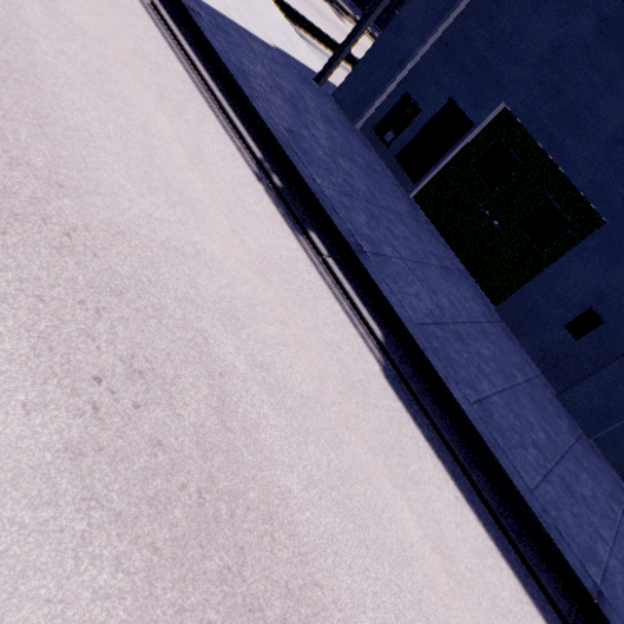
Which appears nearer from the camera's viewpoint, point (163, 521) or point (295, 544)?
point (163, 521)

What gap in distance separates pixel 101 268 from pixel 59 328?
766 millimetres

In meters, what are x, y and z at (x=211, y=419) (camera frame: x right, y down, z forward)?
(-0.72, 0.78, 3.80)

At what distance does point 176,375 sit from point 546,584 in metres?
4.47

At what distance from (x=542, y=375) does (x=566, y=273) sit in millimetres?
1906

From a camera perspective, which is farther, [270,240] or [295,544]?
[270,240]

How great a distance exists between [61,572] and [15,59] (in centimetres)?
466

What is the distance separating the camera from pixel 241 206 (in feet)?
21.0

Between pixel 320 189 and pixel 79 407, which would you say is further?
pixel 320 189

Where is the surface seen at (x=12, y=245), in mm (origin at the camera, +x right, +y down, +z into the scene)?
(-1976, -421, 3658)

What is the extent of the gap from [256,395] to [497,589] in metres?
3.00

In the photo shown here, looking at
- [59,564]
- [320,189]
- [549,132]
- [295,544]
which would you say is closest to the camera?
[59,564]

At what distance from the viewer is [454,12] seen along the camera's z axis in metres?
10.9

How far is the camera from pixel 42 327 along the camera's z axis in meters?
3.37

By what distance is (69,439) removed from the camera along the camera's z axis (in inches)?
117

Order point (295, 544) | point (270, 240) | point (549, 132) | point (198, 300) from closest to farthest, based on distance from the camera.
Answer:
point (295, 544) → point (198, 300) → point (270, 240) → point (549, 132)

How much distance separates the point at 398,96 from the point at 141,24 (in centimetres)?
565

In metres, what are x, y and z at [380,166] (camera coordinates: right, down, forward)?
(1.43, -2.95, 11.46)

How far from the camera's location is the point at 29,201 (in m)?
4.05

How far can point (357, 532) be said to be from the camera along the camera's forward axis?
13.2ft

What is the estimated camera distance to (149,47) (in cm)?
761

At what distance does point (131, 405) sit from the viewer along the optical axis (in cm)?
341

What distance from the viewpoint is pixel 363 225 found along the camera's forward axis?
26.9 feet
